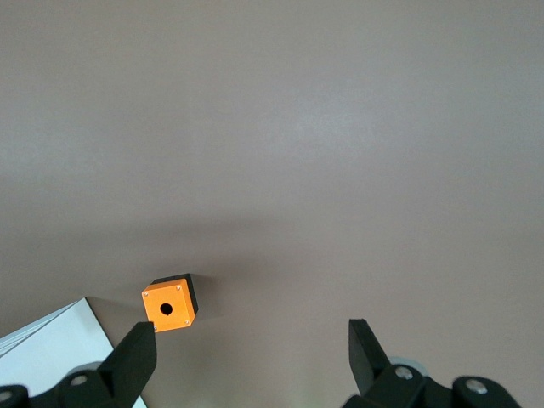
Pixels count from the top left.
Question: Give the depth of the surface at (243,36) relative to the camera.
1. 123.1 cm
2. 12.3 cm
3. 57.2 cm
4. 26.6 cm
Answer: 3

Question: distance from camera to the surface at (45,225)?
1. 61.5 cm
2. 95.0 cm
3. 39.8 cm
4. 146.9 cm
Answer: 1

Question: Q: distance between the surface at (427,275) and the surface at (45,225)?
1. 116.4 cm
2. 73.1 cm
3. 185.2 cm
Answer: 2

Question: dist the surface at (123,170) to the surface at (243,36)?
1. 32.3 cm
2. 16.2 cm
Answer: 1

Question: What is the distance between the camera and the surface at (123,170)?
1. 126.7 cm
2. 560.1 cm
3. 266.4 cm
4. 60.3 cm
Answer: 4

